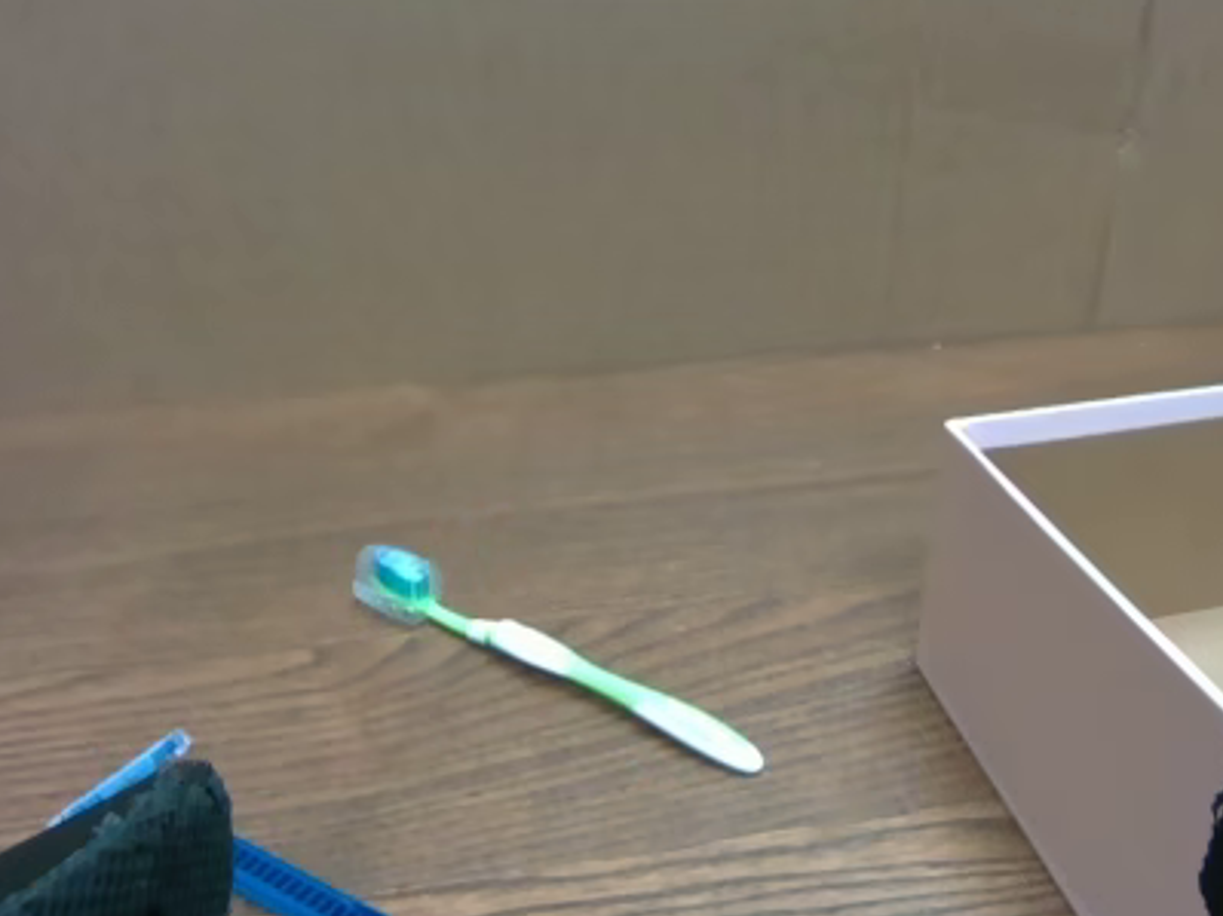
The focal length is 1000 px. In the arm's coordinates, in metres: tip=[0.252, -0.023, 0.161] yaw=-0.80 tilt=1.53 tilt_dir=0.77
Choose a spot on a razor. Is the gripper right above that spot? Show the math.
Razor: at (280, 889)
Where the gripper would land: below the image
Offset right in the image ≈ -0.126 m
Offset up in the image ≈ 0.121 m
Image right, in the arm's axes = (cos(yaw), sin(yaw)) = (cos(-0.80), sin(-0.80)) = (0.697, -0.717)
Image up, in the arm's axes = (-sin(yaw), cos(yaw)) = (0.717, 0.697)
Move = offset right × image right + offset up × image up = -0.126 × (0.697, -0.717) + 0.121 × (0.717, 0.697) = (-0.001, 0.175) m
Goal = tip + move = (0.252, -0.023) + (-0.001, 0.175) = (0.251, 0.152) m
Length of the move = √((-0.001)² + 0.175²) = 0.175 m
Lined up (within 0.02 m)? 0.175 ≥ 0.02, so no
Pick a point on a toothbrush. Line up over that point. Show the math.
Toothbrush: at (556, 660)
Where the gripper would land: below the image
Offset right in the image ≈ -0.062 m
Offset up in the image ≈ 0.219 m
Image right, in the arm's axes = (cos(yaw), sin(yaw)) = (cos(-0.80), sin(-0.80)) = (0.697, -0.717)
Image up, in the arm's axes = (-sin(yaw), cos(yaw)) = (0.717, 0.697)
Move = offset right × image right + offset up × image up = -0.062 × (0.697, -0.717) + 0.219 × (0.717, 0.697) = (0.114, 0.197) m
Goal = tip + move = (0.252, -0.023) + (0.114, 0.197) = (0.366, 0.174) m
Length of the move = √(0.114² + 0.197²) = 0.228 m
Lined up already (within 0.02 m)? 0.228 ≥ 0.02, so no
